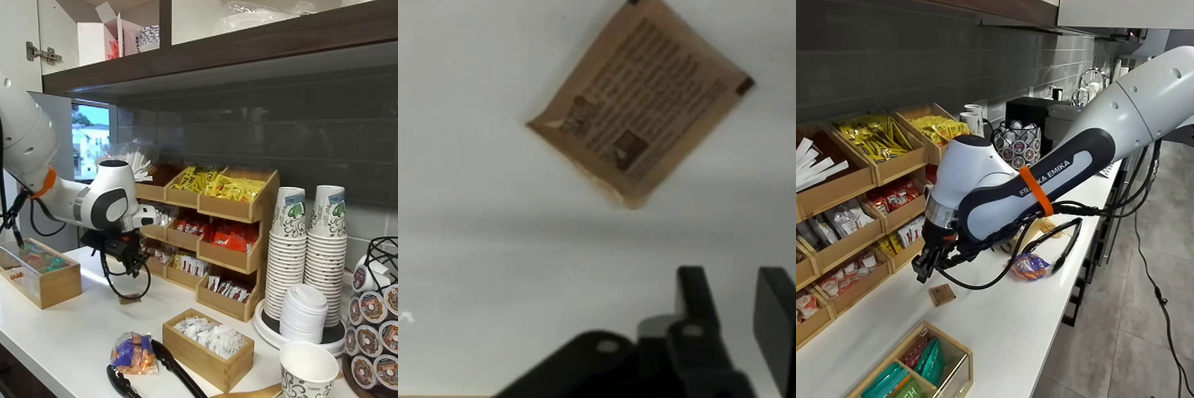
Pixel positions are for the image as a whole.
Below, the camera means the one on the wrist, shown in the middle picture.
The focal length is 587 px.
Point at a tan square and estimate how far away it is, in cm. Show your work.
Position in the image: (637, 99)
Endpoints: (578, 169), (697, 34)
Size in pixels = √((697 - 578)² + (169 - 34)²) = 180 px
True size ≈ 5.9 cm
Distance from the camera = focal length · true size / size in pixels = 587 · 5.9 / 180 = 19.2 cm
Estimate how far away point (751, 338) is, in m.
0.270
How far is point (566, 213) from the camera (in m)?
0.216
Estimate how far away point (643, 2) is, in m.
0.172
